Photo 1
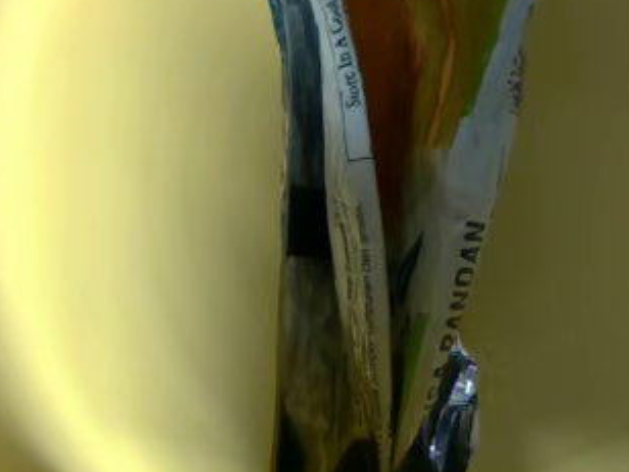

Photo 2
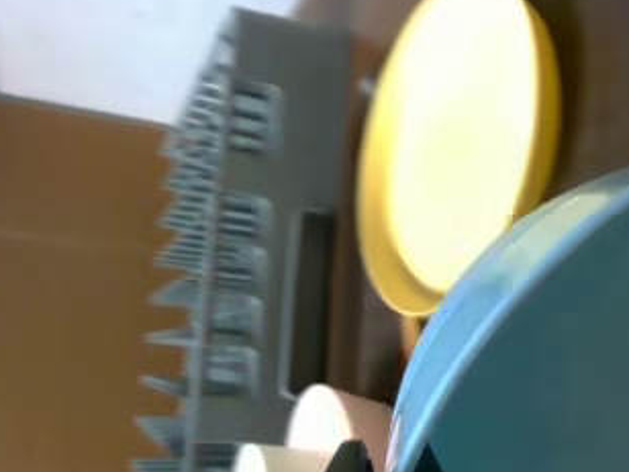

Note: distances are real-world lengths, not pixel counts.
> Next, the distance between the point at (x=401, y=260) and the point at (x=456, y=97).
The 3D distance between the point at (x=401, y=260) and the point at (x=456, y=97) comes to 101 millimetres.
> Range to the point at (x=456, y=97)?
The scene depth at the point at (x=456, y=97) is 361 millimetres.
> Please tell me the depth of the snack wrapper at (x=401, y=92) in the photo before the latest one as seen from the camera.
Along the camera's viewing axis, the snack wrapper at (x=401, y=92) in the photo before the latest one is 86 millimetres out.
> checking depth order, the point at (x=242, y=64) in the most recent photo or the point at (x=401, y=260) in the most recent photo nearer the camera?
Of the point at (x=242, y=64) in the most recent photo and the point at (x=401, y=260) in the most recent photo, the one in front from the camera's view is the point at (x=401, y=260) in the most recent photo.
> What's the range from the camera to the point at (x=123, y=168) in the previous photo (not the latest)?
The distance between the lens and the point at (x=123, y=168) in the previous photo (not the latest) is 106 millimetres.
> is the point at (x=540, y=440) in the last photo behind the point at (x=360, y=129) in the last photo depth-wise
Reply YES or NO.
NO
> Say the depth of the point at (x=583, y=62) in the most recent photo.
From the lens, the point at (x=583, y=62) in the most recent photo is about 278 millimetres away.
